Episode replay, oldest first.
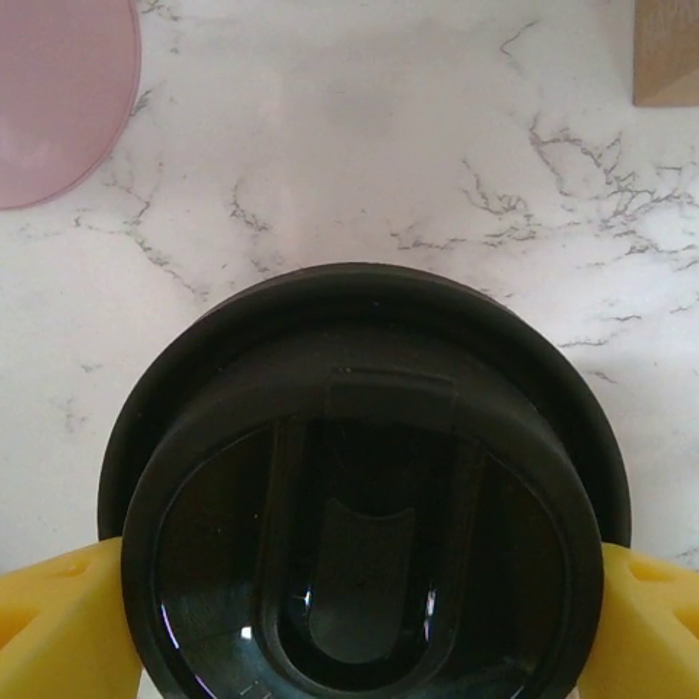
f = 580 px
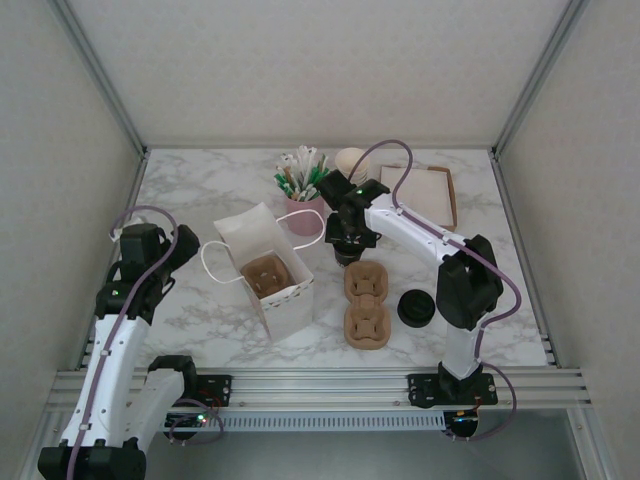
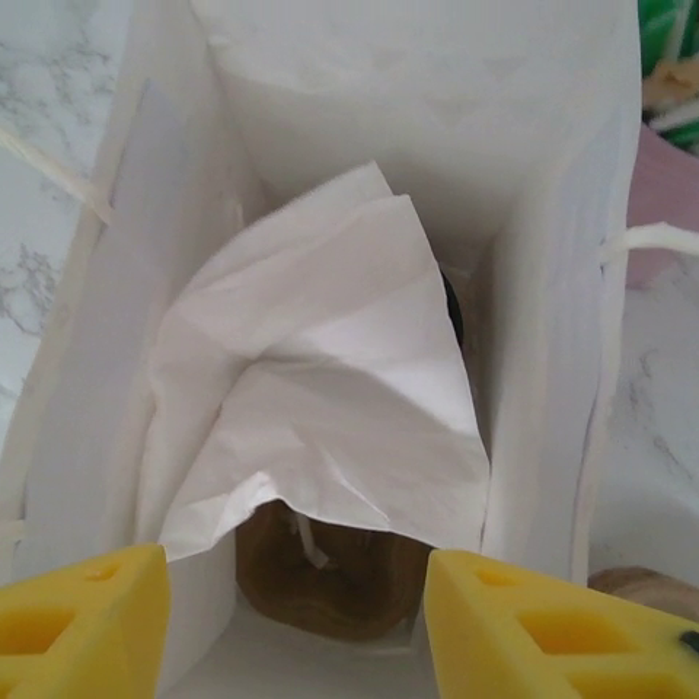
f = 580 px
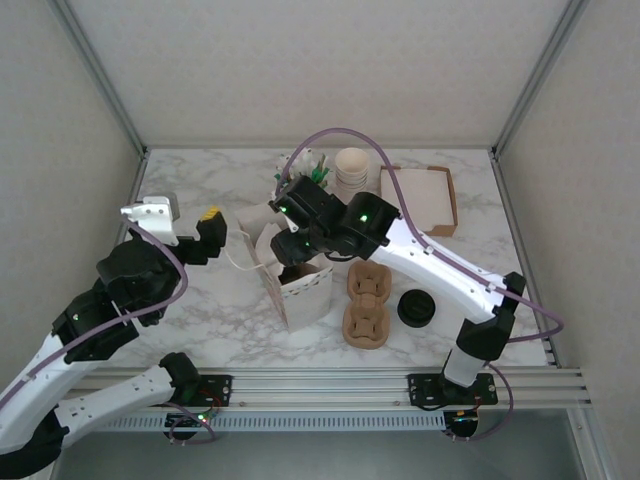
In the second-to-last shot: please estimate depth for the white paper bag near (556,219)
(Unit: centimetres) around 15.9cm
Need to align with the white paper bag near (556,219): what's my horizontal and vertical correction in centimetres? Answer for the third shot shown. right: 7.2cm, then up: 3.7cm
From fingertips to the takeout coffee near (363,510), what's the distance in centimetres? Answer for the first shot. around 1.9cm
